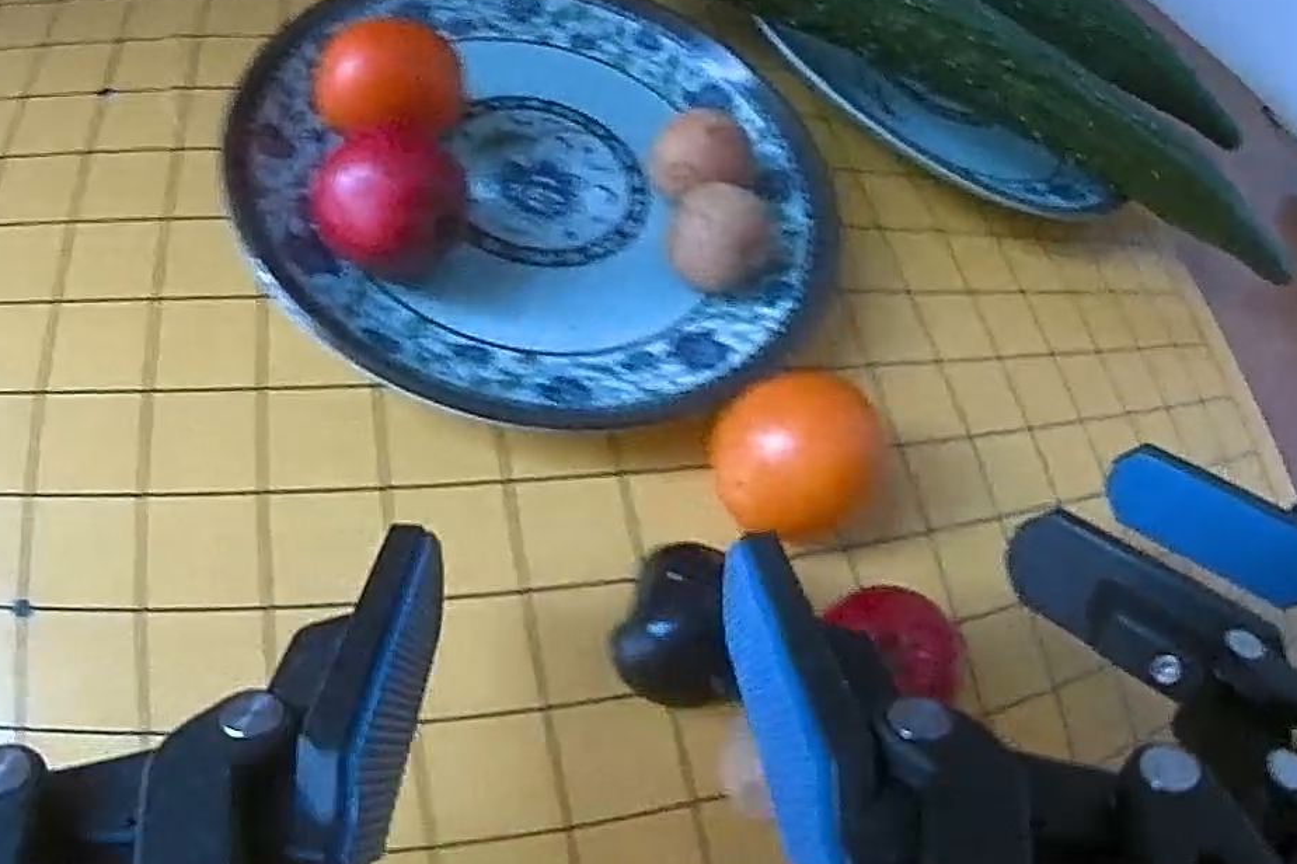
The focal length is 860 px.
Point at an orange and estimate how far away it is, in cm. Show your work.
Pixel: (795, 452)
Opposite edges: (713, 474), (884, 436)
Apparent size = √((884 − 713)² + (474 − 436)²) = 175 px
Real size ≈ 3.4 cm
Depth = focal length × real size ÷ apparent size = 860 × 3.4 ÷ 175 = 16.7 cm
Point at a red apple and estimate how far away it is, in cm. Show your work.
Pixel: (390, 192)
Opposite edges: (335, 148), (441, 254)
Apparent size = √((441 − 335)² + (254 − 148)²) = 150 px
Real size ≈ 3.0 cm
Depth = focal length × real size ÷ apparent size = 860 × 3.0 ÷ 150 = 17.2 cm
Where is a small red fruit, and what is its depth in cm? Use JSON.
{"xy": [912, 636], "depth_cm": 13.7}
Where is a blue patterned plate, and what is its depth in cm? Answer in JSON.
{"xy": [561, 319], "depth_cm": 18.6}
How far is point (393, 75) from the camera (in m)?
0.18
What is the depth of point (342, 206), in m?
0.16
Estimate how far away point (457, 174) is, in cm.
17.1
